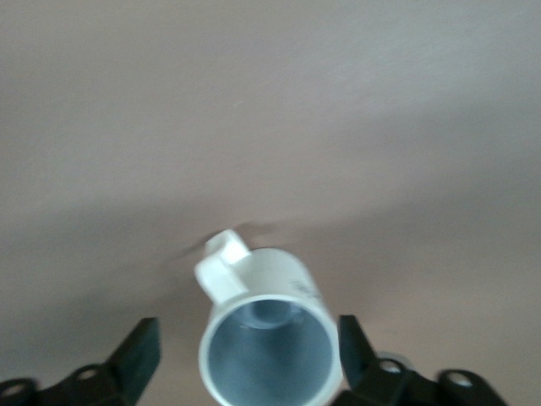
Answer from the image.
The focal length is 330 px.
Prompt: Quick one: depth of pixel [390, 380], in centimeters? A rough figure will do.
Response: Approx. 10 cm

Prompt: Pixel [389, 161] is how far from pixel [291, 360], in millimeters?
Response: Approx. 171 mm

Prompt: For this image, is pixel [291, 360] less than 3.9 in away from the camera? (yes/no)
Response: No

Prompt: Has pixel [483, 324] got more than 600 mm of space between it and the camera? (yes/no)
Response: No

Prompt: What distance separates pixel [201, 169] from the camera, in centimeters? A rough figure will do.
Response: Approx. 26 cm

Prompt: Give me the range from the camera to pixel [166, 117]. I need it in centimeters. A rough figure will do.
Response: Approx. 25 cm

